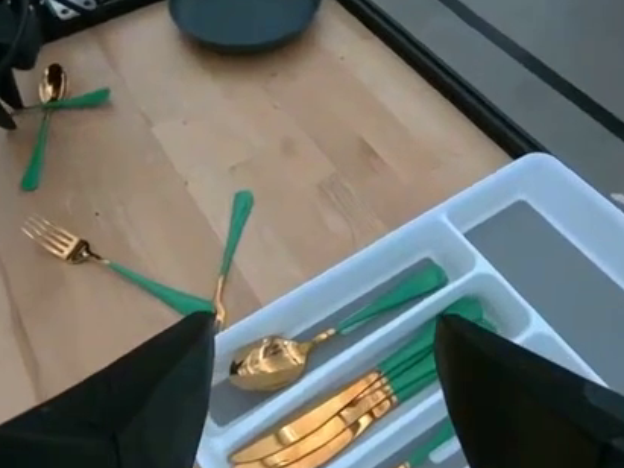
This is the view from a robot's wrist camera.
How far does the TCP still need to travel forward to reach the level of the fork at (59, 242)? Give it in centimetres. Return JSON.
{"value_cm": 34.2}

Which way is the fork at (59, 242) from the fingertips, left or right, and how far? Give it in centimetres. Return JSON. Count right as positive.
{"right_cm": -22.1}

